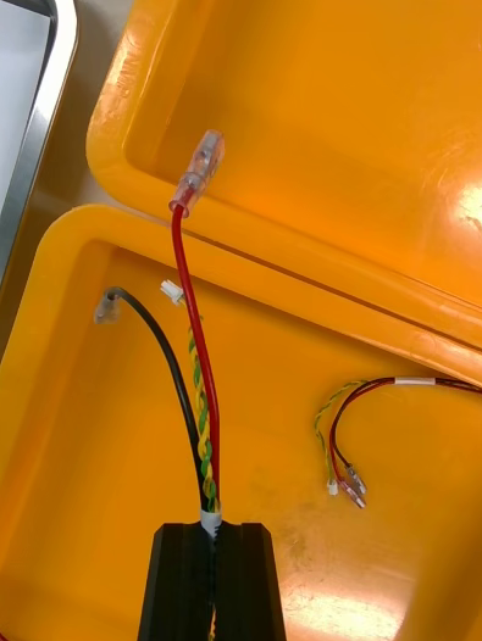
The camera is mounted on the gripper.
The point at x=378, y=600 is more remote from the camera than the point at x=358, y=95 by 68 millimetres.
The point at x=378, y=354 lies at roughly 287 millimetres from the camera.
From the camera, the point at x=1, y=625 is more distant than the point at x=455, y=363 by 86 millimetres.
The point at x=159, y=188 is at a depth of 195 millimetres.
The point at x=81, y=327 has a depth from the camera of 263 millimetres.
Measured in 3D, the distance from the point at x=81, y=327 to the point at x=455, y=363 is 190 millimetres.
Measured in 3D, the distance from the point at x=378, y=354 to the point at x=358, y=95 is 144 millimetres.
A straight line from the point at x=1, y=625 to the point at x=159, y=188 would be 303 millimetres long.
